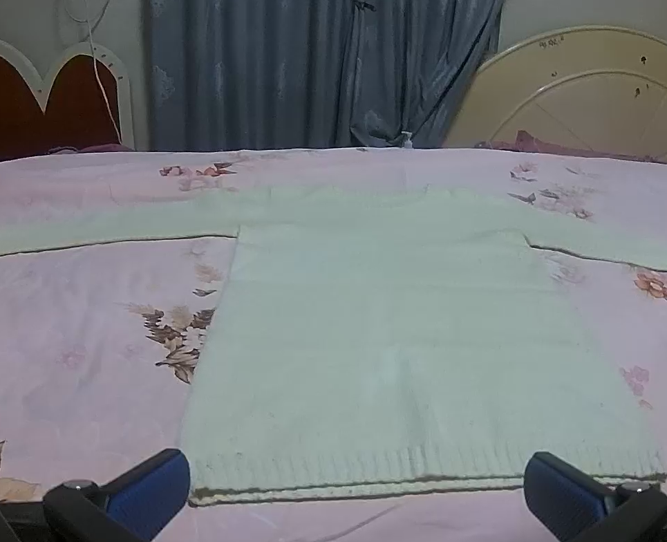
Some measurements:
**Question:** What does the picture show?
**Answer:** A pale green knitted sweater is spread out on a pink floral bedsheet, with two gripper fingers at the bottom edges and a curtain behind.

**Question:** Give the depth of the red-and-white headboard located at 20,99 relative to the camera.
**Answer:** Roughly 67.0 inches.

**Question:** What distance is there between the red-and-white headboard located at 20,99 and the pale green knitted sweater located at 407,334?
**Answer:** Roughly 77.9 inches in a straight line.

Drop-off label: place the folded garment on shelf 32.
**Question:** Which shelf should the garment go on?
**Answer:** The garment should go on shelf 32.

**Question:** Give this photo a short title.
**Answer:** Garment laid flat for folding

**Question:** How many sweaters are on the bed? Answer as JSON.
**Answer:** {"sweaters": 1}

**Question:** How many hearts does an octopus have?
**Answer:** An octopus has three hearts.

